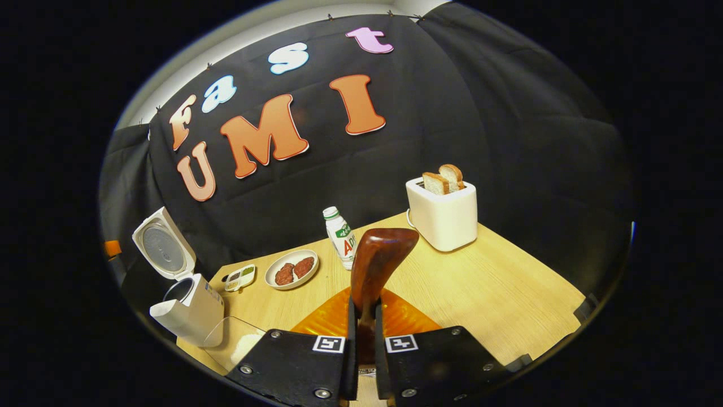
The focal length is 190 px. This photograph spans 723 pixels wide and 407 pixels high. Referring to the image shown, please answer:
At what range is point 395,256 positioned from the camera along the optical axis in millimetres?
84

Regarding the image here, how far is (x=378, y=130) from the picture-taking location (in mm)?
633

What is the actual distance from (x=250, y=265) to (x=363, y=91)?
3.091 ft

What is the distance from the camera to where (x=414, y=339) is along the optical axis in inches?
2.41

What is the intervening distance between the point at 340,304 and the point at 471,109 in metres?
0.919

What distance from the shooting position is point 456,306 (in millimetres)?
248

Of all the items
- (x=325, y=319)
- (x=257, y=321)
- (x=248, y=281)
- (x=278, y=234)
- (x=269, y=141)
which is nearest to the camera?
(x=325, y=319)

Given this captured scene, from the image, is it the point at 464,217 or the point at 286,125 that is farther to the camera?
the point at 286,125

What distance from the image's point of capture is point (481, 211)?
76.1 centimetres

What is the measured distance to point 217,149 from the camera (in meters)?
0.574

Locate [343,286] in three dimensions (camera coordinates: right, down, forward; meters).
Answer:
(-0.049, 0.224, 0.413)

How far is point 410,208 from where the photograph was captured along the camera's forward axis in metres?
0.537

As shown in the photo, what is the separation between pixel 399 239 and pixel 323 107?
27.43 inches

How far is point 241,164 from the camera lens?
0.619m

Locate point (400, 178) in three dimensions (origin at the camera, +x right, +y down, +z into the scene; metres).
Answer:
(0.150, -0.132, 0.705)

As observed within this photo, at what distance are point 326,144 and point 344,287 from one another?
1.807 ft

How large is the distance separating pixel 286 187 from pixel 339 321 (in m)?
0.681

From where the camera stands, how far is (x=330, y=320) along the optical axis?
8.7cm

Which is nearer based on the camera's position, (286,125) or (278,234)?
(286,125)

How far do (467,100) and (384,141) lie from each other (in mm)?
478

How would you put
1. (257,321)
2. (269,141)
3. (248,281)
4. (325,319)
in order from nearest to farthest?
(325,319)
(257,321)
(248,281)
(269,141)

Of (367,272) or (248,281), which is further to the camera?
(248,281)

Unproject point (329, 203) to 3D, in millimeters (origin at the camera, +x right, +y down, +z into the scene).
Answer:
(-135, -20, 715)
